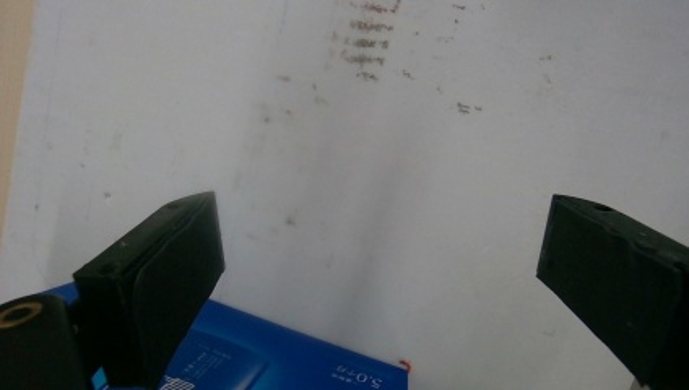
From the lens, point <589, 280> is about 3 inches away.
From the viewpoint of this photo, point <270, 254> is 10 inches away.
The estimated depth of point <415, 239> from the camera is 10 inches.
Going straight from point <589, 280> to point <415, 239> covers 7 inches.
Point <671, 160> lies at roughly 9 inches from the camera.
